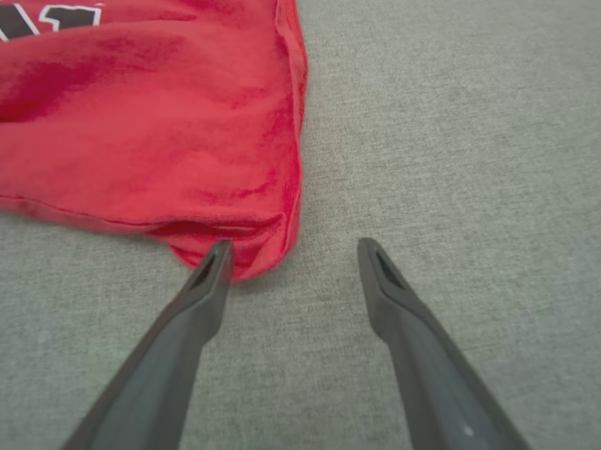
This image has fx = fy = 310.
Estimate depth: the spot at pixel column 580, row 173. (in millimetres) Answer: Approximately 121 millimetres
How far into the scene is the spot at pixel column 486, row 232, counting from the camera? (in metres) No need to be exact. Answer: Approximately 0.11 metres
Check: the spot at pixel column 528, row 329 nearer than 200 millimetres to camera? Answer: Yes
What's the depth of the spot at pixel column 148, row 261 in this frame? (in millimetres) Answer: Approximately 113 millimetres
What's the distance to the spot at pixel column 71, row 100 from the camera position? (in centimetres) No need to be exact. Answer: Approximately 14 centimetres
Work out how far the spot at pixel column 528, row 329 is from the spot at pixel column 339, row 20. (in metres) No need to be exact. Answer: Approximately 0.19 metres
